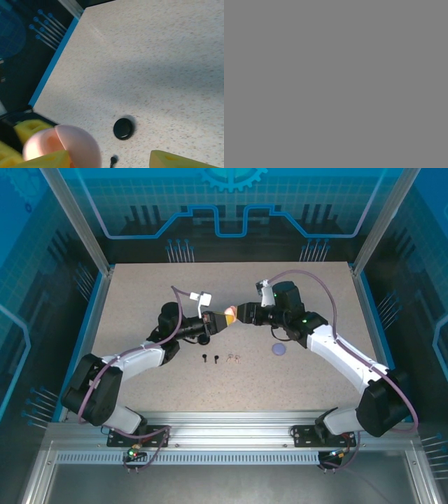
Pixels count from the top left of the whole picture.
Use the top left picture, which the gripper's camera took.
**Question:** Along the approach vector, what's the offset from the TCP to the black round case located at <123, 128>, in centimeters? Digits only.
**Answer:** 21.0

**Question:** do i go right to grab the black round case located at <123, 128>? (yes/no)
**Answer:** yes

